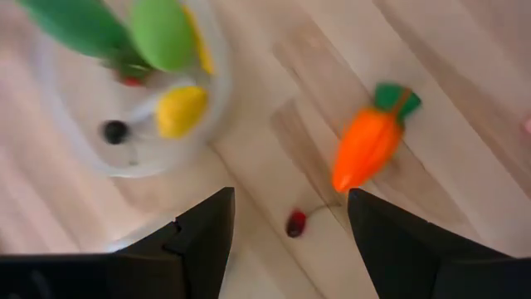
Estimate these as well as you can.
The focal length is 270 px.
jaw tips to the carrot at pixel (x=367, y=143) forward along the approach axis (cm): 11
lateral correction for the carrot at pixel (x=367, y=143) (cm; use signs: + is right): 7
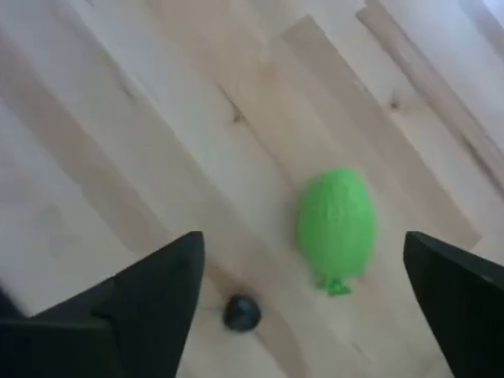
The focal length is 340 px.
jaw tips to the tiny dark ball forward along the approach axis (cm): 8
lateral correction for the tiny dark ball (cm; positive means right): -4
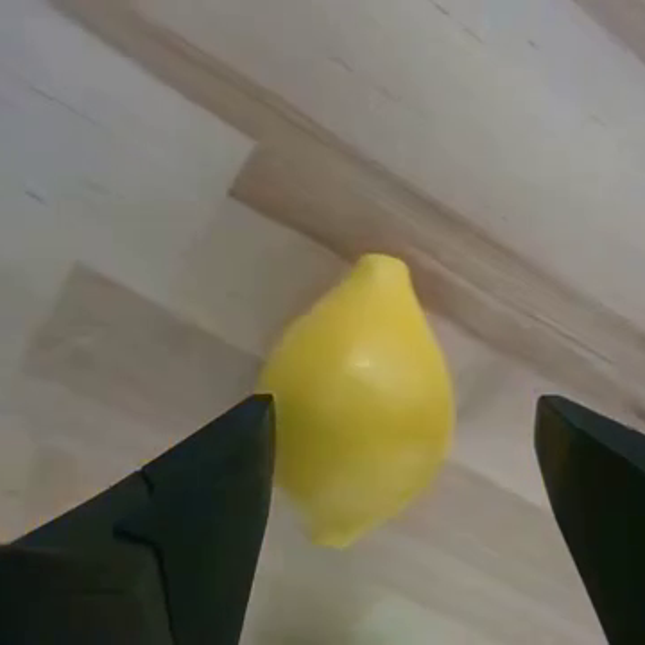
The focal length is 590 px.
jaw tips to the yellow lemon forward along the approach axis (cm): 2
